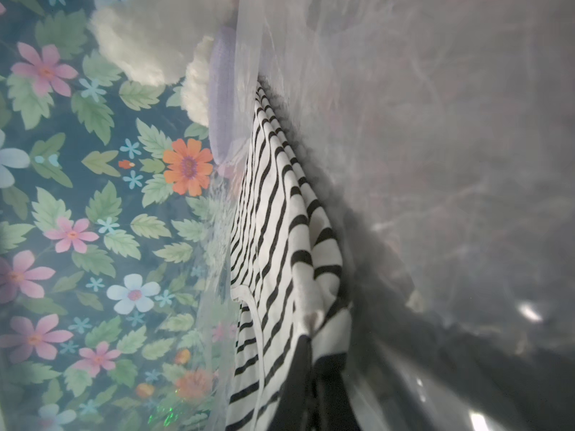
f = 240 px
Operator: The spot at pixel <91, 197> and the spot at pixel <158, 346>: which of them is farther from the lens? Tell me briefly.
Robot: The spot at pixel <158, 346> is further.
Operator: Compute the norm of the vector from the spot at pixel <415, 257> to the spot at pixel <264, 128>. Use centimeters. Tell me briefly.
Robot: Looks like 13.8 centimeters.
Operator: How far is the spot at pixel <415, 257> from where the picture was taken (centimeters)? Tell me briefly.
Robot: 6.6 centimeters or so.
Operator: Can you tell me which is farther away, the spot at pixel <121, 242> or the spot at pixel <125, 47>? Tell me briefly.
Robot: the spot at pixel <121, 242>
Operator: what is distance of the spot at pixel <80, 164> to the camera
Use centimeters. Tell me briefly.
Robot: Depth: 43.5 centimeters.
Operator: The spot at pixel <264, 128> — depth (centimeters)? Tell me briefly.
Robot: Its depth is about 17.3 centimeters.
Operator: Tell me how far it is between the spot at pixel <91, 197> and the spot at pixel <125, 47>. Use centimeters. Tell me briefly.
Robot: 31.7 centimeters
